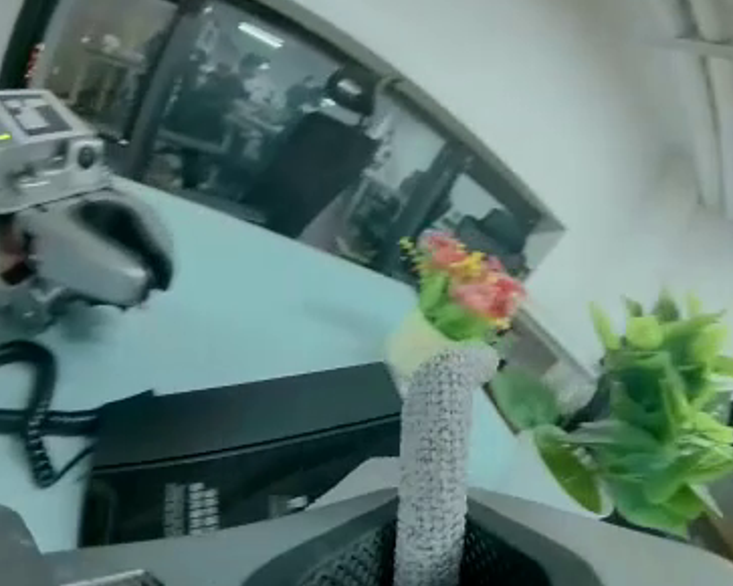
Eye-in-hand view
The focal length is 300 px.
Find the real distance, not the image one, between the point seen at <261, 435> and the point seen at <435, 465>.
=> about 13.3 cm
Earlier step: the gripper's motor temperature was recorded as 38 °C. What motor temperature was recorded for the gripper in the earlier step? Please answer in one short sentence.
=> The recorded motor temperature was 38 °C.
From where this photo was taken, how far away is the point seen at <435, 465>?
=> about 6.2 cm
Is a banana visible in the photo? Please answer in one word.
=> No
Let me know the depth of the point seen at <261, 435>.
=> about 16.3 cm
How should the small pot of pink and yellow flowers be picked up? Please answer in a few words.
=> Gently, by its pot
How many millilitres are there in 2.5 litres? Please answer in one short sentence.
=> There are 2,500 millilitres in 2.5 litres.
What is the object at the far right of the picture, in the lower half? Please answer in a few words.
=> A leafy green plant
